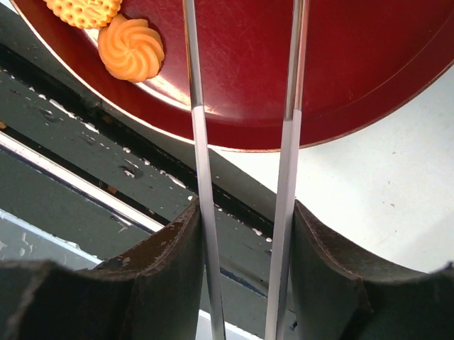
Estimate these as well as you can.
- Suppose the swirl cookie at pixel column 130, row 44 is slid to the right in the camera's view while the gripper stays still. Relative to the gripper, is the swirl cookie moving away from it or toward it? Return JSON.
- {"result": "toward it"}
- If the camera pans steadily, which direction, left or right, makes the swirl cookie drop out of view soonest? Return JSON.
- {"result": "right"}
